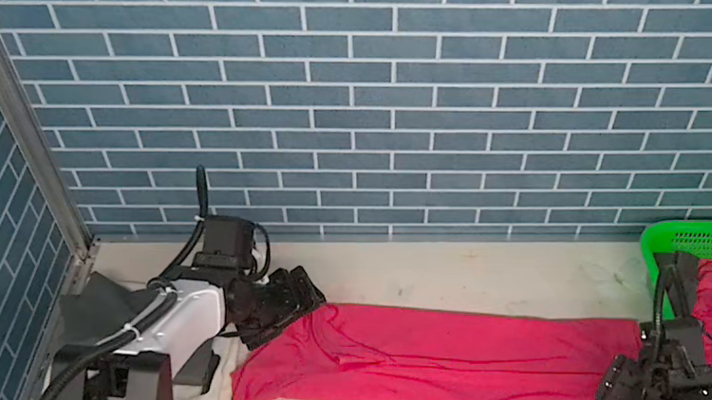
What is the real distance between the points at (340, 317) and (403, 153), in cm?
28.5
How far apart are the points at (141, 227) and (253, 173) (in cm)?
25.6
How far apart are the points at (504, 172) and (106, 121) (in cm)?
63.8
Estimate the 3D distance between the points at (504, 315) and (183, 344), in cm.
59.9
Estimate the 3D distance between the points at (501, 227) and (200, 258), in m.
0.617
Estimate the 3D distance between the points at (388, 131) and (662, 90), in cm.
41.6
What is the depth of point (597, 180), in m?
1.175
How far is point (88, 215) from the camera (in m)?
1.240
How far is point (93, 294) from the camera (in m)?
1.058
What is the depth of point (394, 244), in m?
1.263
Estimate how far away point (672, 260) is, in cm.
110.4
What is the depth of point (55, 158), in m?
1.123
